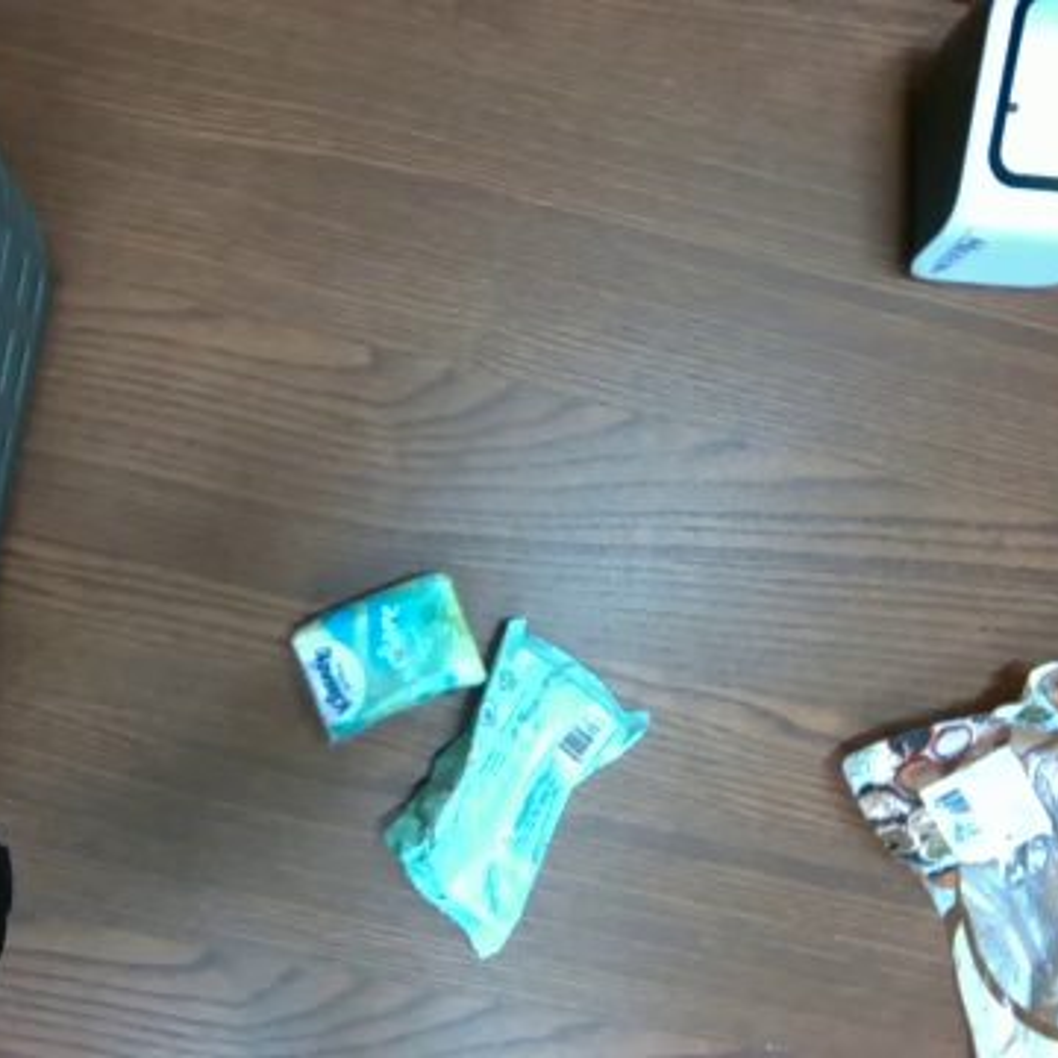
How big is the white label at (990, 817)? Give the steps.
True size: about 4.4 cm
Edge pixels: (965, 769), (1010, 855)
Size in pixels = sqrt((1010 - 965)^2 + (855 - 769)^2) = 97 px
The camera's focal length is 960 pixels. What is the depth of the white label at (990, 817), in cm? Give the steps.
Distance = focal length * true size / size in pixels = 960 * 4.4 / 97 = 43.5 cm
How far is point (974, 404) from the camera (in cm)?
48.1
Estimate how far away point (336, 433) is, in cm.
44.8
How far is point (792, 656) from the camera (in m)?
0.464
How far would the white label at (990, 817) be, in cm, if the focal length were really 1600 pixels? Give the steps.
Distance = focal length * true size / size in pixels = 1600 * 4.4 / 97 = 72.6 cm
